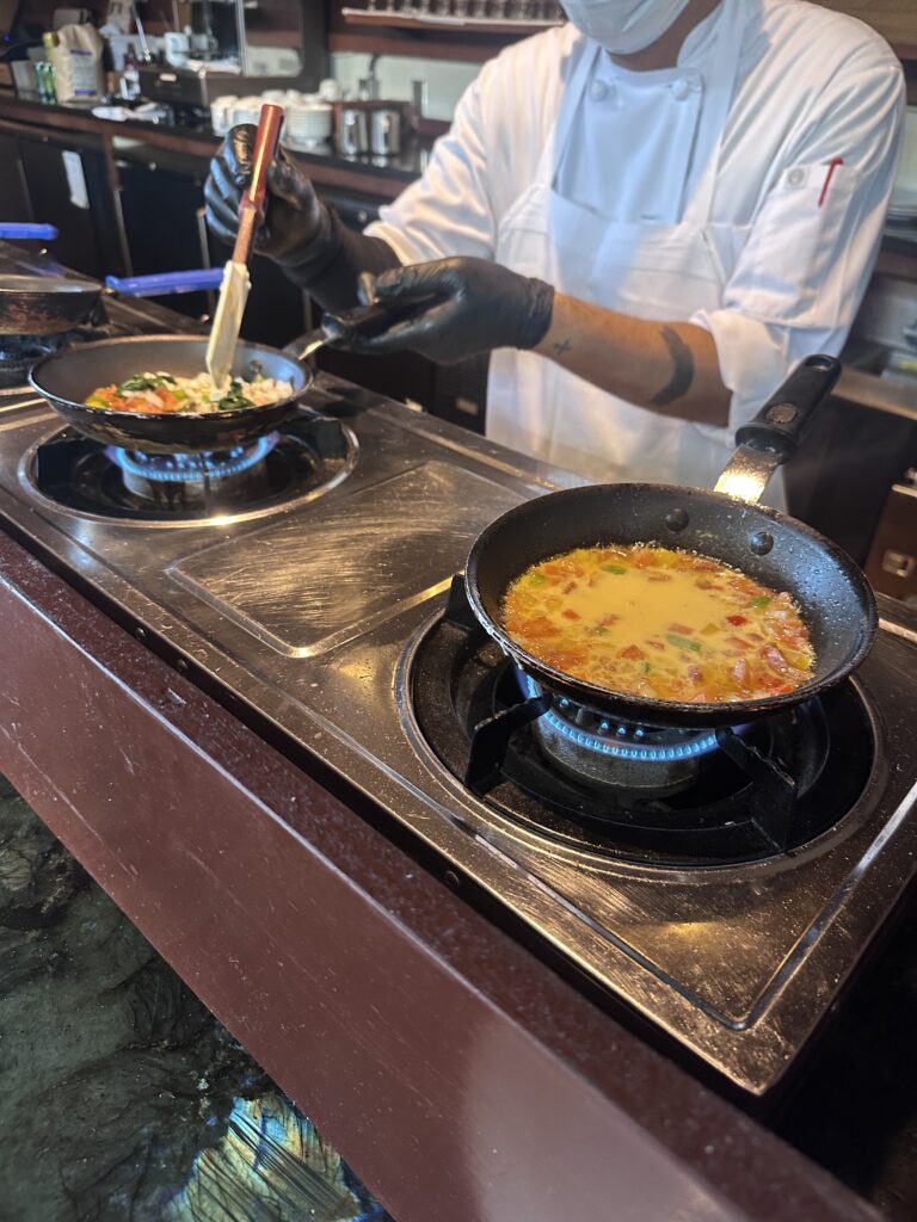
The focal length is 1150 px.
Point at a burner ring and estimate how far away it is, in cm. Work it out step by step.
Location: (616, 746)
Edge pixels: (536, 723), (697, 767)
Size in pixels = sqrt((697 - 536)**2 + (767 - 723)**2) = 167 px
Actual size ~ 8.7 cm
Depth = focal length * actual size / size in pixels = 1150 * 8.7 / 167 = 59.9 cm
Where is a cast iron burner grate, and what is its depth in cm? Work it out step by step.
Location: (639, 824)
Edge pixels: (418, 717), (848, 809)
Size in pixels = sqrt((848 - 418)**2 + (809 - 717)**2) = 440 px
Actual size ~ 22.7 cm
Depth = focal length * actual size / size in pixels = 1150 * 22.7 / 440 = 59.3 cm
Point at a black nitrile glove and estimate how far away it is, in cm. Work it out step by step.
Location: (457, 309)
Edge pixels: (330, 321), (553, 302)
Size in pixels = sqrt((553 - 330)**2 + (321 - 302)**2) = 224 px
Actual size ~ 18.4 cm
Depth = focal length * actual size / size in pixels = 1150 * 18.4 / 224 = 94.5 cm
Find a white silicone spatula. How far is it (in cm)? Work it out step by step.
Location: (241, 252)
Edge pixels: (214, 384), (272, 107)
Size in pixels = sqrt((272 - 214)**2 + (384 - 107)**2) = 283 px
Actual size ~ 22.7 cm
Depth = focal length * actual size / size in pixels = 1150 * 22.7 / 283 = 92.2 cm
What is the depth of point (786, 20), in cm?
103.6
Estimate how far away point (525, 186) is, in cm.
125.2
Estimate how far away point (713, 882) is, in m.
0.54
